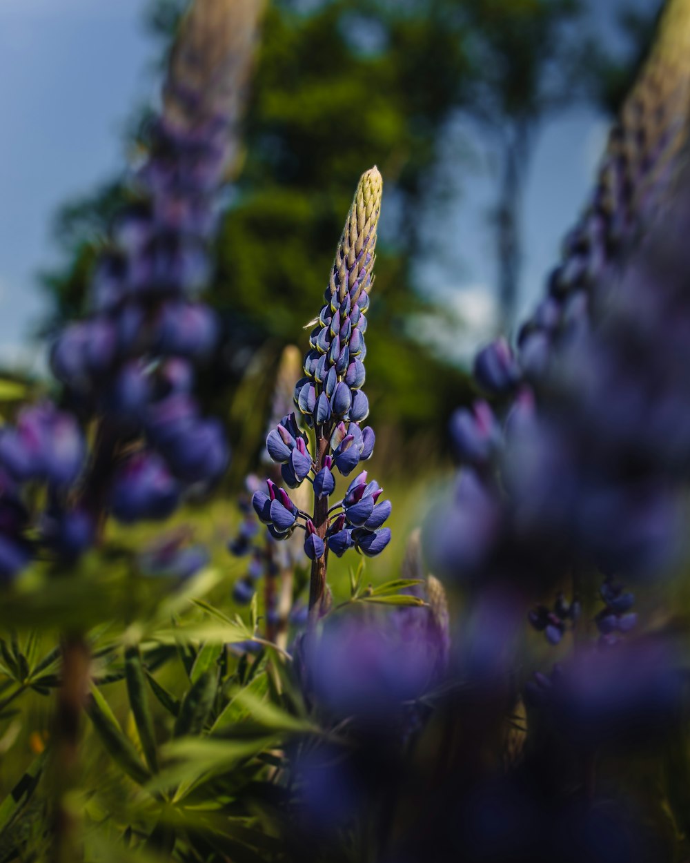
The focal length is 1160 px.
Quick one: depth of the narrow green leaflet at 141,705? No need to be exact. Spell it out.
fifty-three centimetres

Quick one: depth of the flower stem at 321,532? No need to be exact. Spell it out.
sixty centimetres

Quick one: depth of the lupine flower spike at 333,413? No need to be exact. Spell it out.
fifty-nine centimetres

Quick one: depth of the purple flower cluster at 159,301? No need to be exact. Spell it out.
forty-six centimetres

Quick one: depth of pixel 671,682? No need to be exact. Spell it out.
forty-one centimetres

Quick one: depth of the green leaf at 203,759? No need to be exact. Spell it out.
forty-three centimetres

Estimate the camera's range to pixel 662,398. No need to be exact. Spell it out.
thirty-nine centimetres

